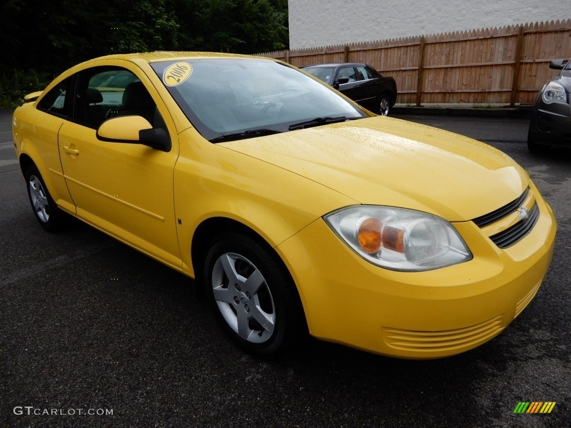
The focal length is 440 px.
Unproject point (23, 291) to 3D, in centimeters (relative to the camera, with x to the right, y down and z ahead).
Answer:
(-175, 52, 292)

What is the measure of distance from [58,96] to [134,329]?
2.12 m

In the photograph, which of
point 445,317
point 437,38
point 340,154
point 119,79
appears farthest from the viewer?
point 437,38

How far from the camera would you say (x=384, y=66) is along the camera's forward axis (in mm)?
13703

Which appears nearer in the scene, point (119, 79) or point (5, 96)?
point (119, 79)

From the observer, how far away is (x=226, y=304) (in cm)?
227

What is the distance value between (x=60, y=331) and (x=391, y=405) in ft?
5.97

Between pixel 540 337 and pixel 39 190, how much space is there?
394 centimetres

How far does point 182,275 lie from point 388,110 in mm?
10406

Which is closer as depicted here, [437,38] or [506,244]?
[506,244]

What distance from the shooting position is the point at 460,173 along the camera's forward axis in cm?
201

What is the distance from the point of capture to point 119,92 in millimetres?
2900

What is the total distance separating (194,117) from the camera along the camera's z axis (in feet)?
7.65

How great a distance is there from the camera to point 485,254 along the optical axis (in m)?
1.71

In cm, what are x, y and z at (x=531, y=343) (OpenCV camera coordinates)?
(124, 65, 220)

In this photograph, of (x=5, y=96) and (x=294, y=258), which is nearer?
(x=294, y=258)

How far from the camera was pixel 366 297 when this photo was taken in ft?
5.39

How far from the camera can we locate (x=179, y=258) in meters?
2.41

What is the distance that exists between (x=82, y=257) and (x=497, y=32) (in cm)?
1185

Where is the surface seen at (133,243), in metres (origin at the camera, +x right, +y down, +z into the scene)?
(-0.95, 0.18, 2.74)

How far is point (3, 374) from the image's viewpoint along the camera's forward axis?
2.11 m

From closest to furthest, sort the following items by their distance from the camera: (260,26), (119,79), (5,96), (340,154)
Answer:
(340,154)
(119,79)
(5,96)
(260,26)

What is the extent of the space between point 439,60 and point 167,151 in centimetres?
1207
